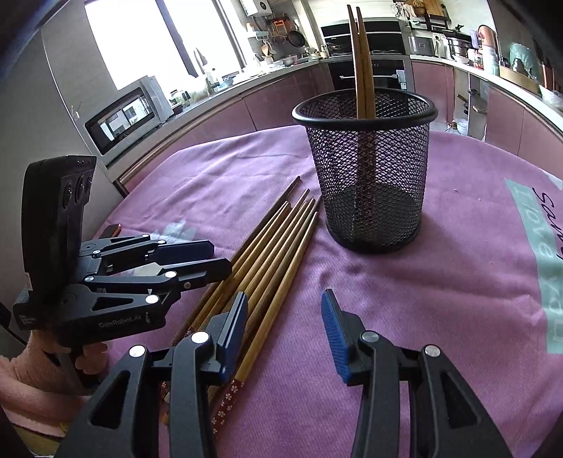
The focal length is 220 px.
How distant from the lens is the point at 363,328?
8.6cm

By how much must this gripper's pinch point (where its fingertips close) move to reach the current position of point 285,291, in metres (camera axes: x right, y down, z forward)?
(0.001, -0.004, 0.015)

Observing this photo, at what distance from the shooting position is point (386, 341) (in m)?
0.071

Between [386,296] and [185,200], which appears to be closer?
[386,296]

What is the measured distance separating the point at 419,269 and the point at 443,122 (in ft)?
7.738

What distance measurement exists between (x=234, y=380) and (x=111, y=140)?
89.6 cm

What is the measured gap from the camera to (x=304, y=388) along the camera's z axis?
101 mm

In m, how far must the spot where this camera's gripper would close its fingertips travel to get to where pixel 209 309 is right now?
0.063

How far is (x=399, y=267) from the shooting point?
5.13 inches

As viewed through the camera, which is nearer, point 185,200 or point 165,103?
point 185,200

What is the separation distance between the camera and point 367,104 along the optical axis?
0.120 m

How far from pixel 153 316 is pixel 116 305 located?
0.080 ft

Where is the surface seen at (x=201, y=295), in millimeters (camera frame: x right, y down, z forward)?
(-68, 43, 167)

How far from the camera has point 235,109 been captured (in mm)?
850

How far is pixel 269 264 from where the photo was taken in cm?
16.3

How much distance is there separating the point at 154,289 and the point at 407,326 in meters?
0.149

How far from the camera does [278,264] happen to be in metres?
0.160

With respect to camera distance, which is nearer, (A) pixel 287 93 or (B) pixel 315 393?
(B) pixel 315 393

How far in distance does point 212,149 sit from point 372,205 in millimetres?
371

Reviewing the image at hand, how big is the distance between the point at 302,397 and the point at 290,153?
0.901 feet

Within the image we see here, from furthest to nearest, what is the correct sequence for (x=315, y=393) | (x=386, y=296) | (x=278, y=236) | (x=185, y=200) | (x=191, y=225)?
1. (x=185, y=200)
2. (x=191, y=225)
3. (x=278, y=236)
4. (x=386, y=296)
5. (x=315, y=393)

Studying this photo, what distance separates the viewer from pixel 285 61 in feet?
4.821

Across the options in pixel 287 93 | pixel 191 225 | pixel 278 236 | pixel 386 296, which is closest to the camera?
pixel 386 296

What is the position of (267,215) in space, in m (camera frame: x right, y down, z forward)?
(-0.014, -0.027, 0.204)

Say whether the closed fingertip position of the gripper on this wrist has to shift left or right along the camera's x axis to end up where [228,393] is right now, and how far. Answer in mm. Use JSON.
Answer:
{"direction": "left", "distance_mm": 34}

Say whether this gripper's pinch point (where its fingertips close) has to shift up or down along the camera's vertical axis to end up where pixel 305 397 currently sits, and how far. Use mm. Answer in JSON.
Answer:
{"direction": "down", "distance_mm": 49}

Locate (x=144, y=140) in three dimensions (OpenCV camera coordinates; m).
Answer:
(-0.446, -0.332, 0.536)
